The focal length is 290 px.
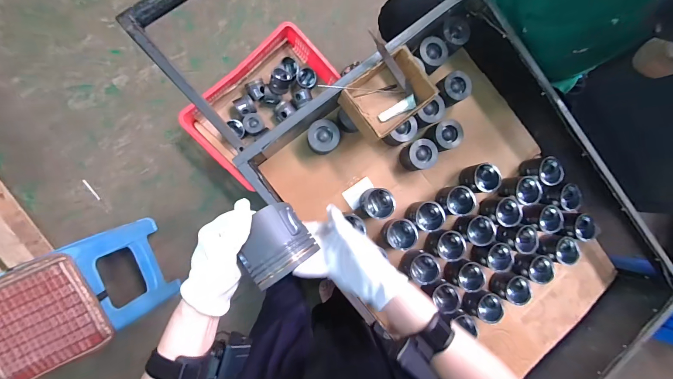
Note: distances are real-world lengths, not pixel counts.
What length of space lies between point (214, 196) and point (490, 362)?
48.29 inches

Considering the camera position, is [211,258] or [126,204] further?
[126,204]

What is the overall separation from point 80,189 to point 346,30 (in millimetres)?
1330

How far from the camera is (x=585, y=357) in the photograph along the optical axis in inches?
33.36

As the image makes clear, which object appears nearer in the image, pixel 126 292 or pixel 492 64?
pixel 492 64

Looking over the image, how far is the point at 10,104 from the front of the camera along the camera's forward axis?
3.846ft

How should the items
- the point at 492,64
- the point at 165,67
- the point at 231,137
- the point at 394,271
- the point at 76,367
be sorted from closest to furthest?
the point at 394,271 < the point at 165,67 < the point at 231,137 < the point at 492,64 < the point at 76,367

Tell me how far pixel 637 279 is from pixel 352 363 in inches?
38.77

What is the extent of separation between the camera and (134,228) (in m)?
1.11

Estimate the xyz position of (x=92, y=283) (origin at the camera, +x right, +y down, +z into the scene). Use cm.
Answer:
(-69.5, 26.7, 82.7)

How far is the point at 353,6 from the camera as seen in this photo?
4.778ft

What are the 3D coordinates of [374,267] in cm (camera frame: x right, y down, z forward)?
(5.1, 10.4, 38.5)

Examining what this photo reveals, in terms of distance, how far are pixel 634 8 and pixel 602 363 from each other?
2.924 feet

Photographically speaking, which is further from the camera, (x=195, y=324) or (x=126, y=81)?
(x=126, y=81)

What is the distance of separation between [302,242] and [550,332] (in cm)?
99.0

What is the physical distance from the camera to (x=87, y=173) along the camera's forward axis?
119.9cm

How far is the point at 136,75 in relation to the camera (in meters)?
1.24

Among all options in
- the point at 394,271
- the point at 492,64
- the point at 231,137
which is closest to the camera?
the point at 394,271

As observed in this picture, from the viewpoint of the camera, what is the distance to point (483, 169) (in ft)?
2.79

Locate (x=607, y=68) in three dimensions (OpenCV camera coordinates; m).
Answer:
(1.067, -0.476, 1.142)

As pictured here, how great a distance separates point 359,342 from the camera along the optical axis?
0.61m

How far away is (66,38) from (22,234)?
31.94 inches

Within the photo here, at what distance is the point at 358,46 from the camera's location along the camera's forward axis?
133.6 centimetres
